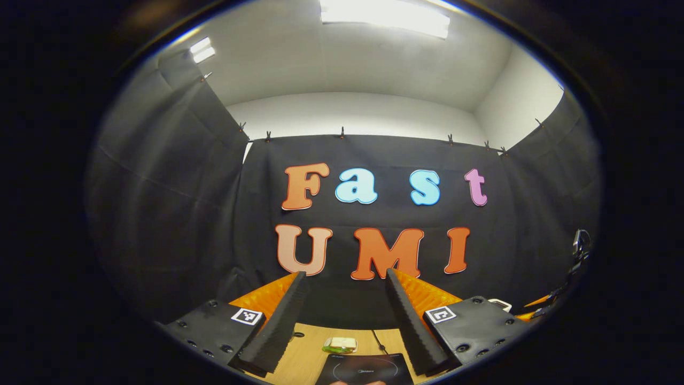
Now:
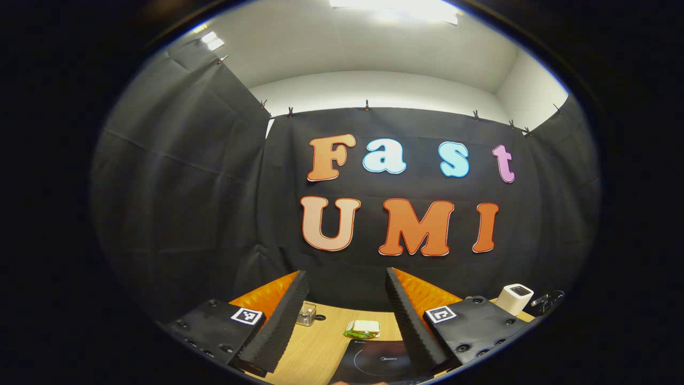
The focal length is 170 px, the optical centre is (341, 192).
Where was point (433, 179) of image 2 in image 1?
[403, 208]
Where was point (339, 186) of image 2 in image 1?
[312, 215]
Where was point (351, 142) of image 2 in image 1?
[325, 171]
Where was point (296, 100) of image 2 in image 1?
[275, 123]
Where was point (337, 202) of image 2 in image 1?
[310, 231]
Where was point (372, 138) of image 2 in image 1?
[346, 167]
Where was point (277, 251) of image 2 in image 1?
[253, 274]
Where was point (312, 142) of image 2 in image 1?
[287, 170]
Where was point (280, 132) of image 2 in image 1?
[257, 157]
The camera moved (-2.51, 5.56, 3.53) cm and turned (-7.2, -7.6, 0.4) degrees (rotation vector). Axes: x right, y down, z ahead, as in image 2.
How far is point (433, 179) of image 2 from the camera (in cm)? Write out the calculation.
Match in image 1: (403, 208)
Lens distortion: too large to triangulate
Depth ≈ 73.0 cm
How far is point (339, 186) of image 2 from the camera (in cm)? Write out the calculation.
Match in image 1: (312, 215)
Lens distortion: small
Without the rotation = (312, 215) rotated by (7.2, 7.6, -0.4) degrees = (335, 193)
Disparity in y = 193 − 186 = 7 px, too small to triangulate
Depth ≈ 83.0 cm
